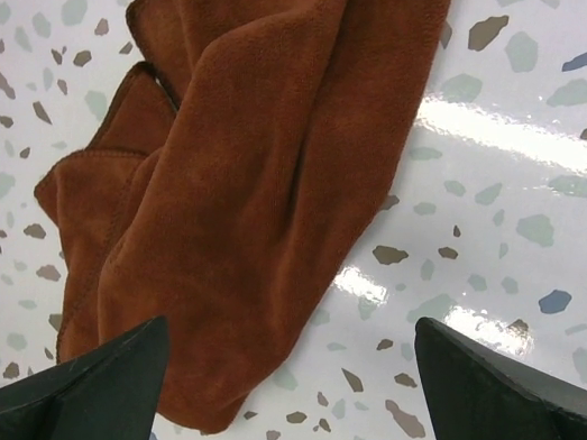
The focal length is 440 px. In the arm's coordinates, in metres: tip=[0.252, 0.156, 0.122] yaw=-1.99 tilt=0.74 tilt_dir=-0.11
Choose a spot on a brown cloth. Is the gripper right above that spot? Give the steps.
Brown cloth: at (214, 214)
Spot straight below the gripper: (346, 271)
Gap right in the image ≈ -0.065 m
Gap up in the image ≈ 0.033 m
Image right, in the arm's axes = (cos(yaw), sin(yaw)) = (cos(-1.99), sin(-1.99)) = (-0.407, -0.913)
Image up, in the arm's axes = (-sin(yaw), cos(yaw)) = (0.913, -0.407)
Move = gap right * image right + gap up * image up = -0.065 * (-0.407, -0.913) + 0.033 * (0.913, -0.407) = (0.057, 0.046) m
Goal = tip + move = (0.252, 0.156) + (0.057, 0.046) = (0.309, 0.202) m
Distance to move = sqrt(0.057^2 + 0.046^2) = 0.073 m
Lined up (within 0.02 m)? 0.073 >= 0.02, so no
